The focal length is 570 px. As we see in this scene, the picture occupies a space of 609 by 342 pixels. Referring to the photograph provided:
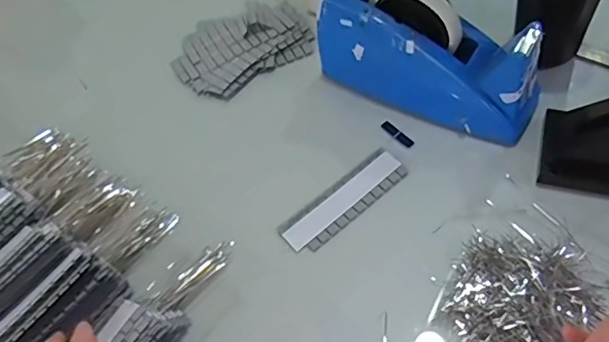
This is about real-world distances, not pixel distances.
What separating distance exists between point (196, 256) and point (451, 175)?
0.239 m

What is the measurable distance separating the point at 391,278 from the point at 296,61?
0.875 ft

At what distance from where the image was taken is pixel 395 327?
45.1cm

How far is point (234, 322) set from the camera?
47.2 cm

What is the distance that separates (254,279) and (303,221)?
67 millimetres

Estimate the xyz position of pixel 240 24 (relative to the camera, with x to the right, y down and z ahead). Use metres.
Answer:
(-0.071, -0.165, 0.651)

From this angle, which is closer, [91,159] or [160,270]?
[160,270]

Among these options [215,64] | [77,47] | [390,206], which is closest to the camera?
[390,206]

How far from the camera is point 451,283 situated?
45.4cm

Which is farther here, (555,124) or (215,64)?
(215,64)

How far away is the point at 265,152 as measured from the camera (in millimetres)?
557

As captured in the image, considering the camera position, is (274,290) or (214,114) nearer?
(274,290)

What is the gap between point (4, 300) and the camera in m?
0.474

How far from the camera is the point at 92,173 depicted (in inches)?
22.02

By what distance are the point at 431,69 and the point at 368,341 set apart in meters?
0.246

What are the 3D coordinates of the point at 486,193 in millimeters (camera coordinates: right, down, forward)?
(165, 20, 497)

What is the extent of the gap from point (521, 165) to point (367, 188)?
0.476 ft

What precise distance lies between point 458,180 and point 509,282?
108 millimetres

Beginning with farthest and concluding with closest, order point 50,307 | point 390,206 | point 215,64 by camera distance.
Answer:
point 215,64
point 390,206
point 50,307

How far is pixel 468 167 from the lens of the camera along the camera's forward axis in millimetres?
515

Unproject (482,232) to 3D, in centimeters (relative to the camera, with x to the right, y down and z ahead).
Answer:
(15.4, 5.3, 47.3)

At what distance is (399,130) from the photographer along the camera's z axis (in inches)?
21.44

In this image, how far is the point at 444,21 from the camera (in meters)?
0.480
